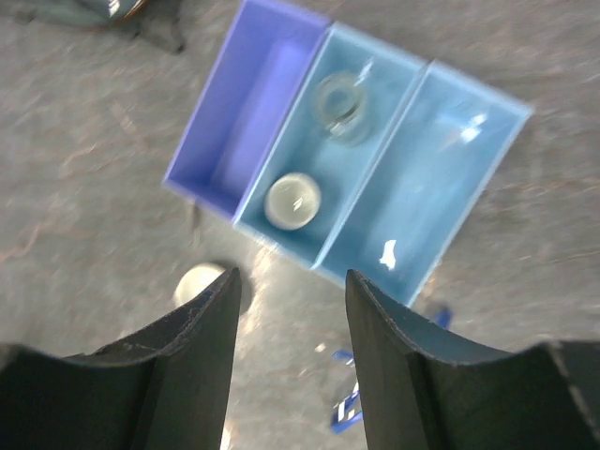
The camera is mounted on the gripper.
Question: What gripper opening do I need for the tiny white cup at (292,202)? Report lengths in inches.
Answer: 2.0in

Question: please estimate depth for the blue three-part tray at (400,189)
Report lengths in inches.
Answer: 13.0in

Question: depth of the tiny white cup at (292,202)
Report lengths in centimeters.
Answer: 31.8cm

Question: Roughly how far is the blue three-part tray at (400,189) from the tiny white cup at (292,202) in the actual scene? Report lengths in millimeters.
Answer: 98mm

